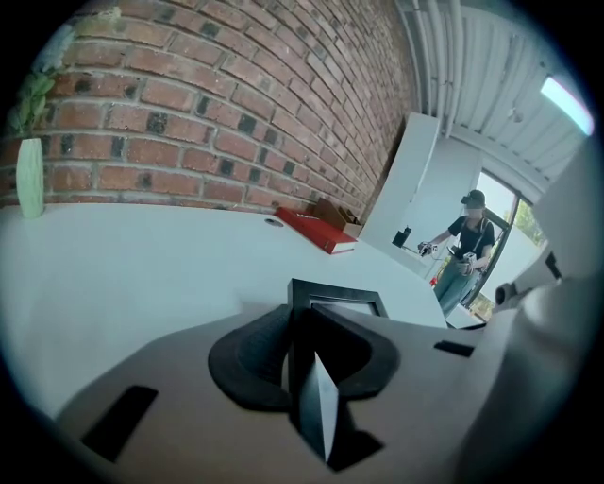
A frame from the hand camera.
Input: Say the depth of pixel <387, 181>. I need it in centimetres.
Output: Depth: 98.7 centimetres.
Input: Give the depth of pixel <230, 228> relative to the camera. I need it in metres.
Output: Estimated at 0.276 metres.
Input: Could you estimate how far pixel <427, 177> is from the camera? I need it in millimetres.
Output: Looks like 1553 millimetres.
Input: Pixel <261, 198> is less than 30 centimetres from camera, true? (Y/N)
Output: N
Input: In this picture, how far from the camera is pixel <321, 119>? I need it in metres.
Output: The depth is 0.398 metres.
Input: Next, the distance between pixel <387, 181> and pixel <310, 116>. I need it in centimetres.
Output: It's about 90.8 centimetres.
